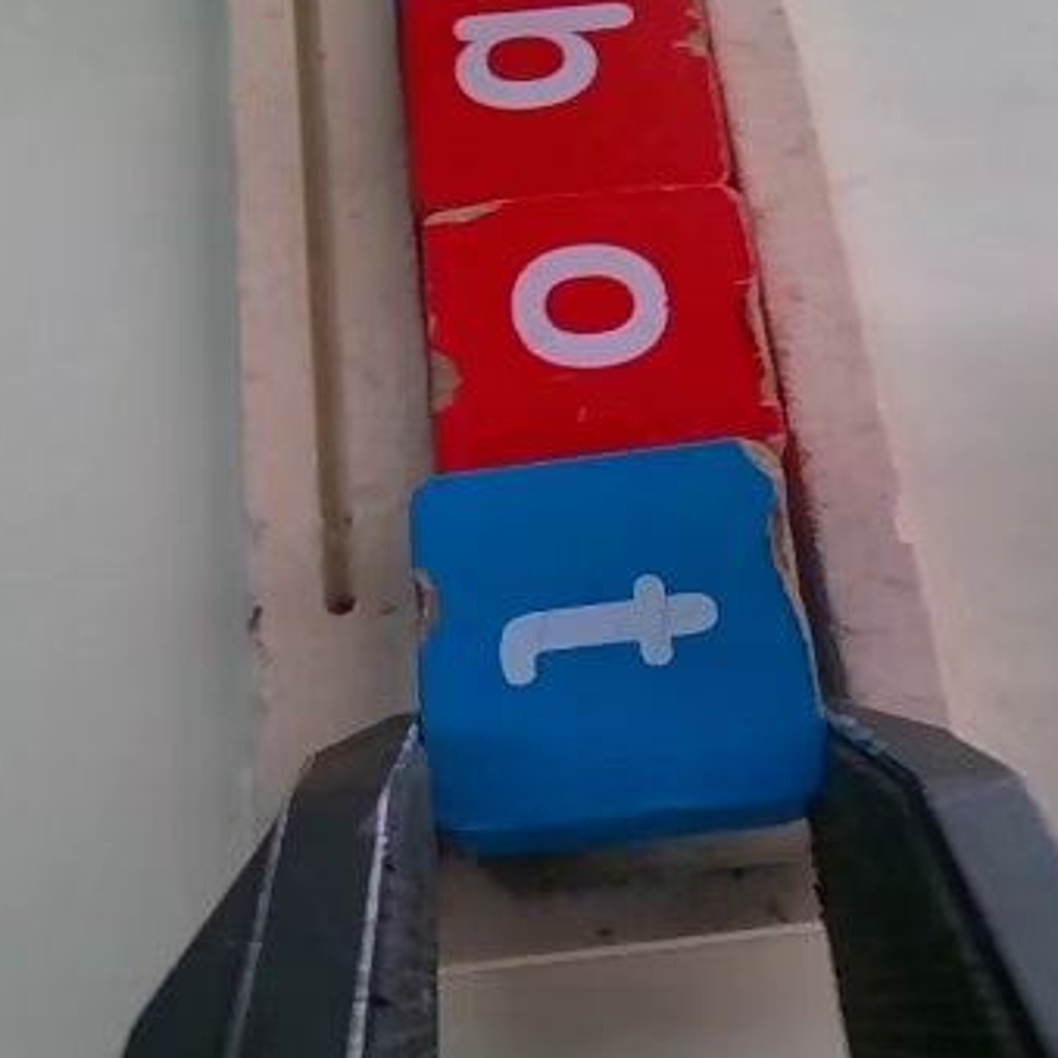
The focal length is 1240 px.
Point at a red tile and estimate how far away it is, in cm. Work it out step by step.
Location: (550, 76)
Edges: (408, 96), (712, 66)
Span in pixels = sqrt((712 - 408)**2 + (96 - 66)**2) = 305 px
Real span ~ 3.0 cm
Distance = focal length * real span / span in pixels = 1240 * 3.0 / 305 = 12.2 cm
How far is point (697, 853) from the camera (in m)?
0.098
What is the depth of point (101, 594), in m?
0.120
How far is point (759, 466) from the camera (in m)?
0.099
